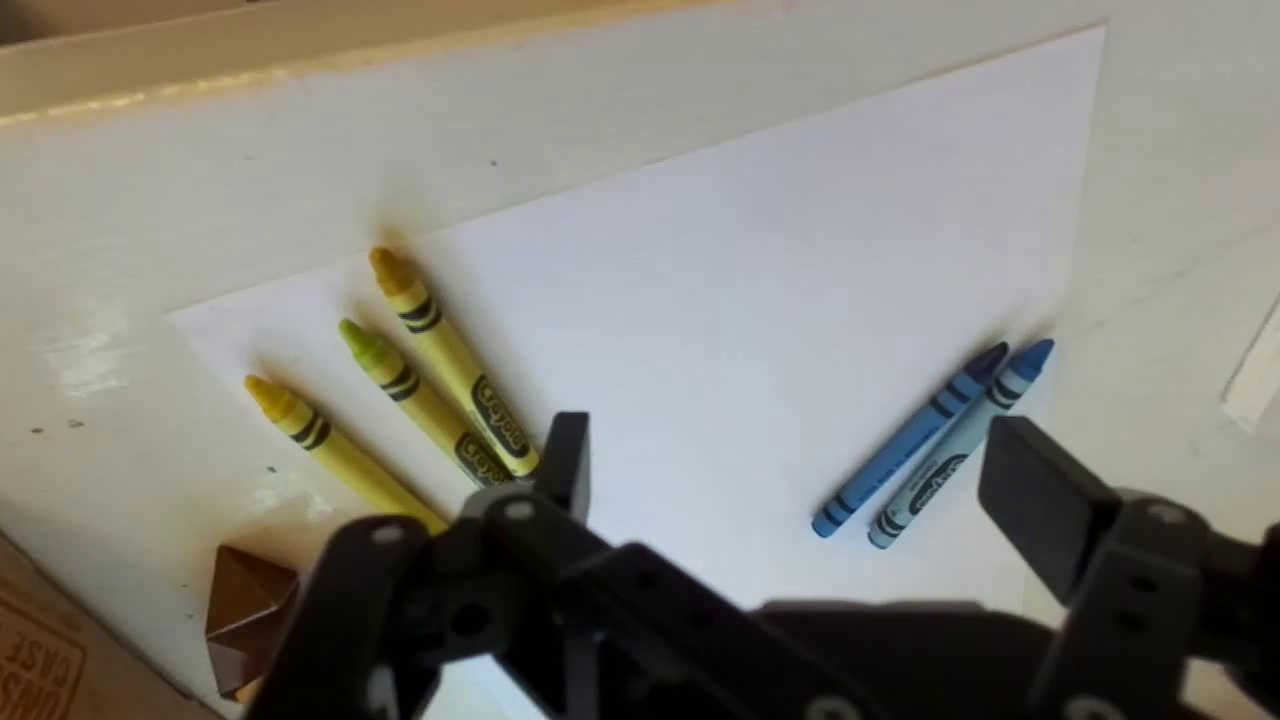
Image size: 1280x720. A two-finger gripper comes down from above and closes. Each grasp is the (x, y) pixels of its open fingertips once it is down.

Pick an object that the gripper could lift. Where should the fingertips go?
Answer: [[362, 412], [522, 348]]

